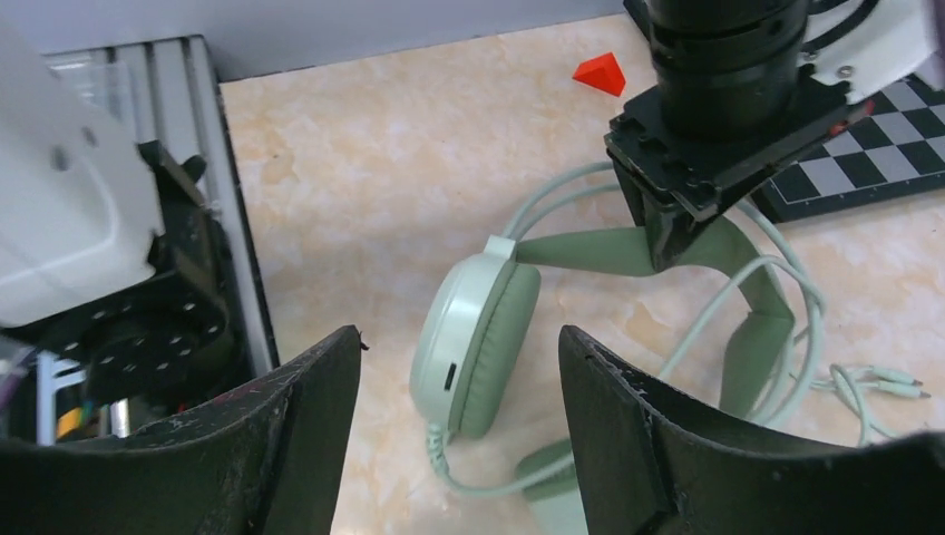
### If a cord tied at the lens exactly reached the padded ear cup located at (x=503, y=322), would it be too short for the red triangle?
yes

### Would the red triangle take up more of the picture if it were relocated to the padded ear cup's position?
yes

### Suppose the robot wants the checkerboard located at (x=877, y=164) dead centre in its view. Should it rotate the camera left or right?
right

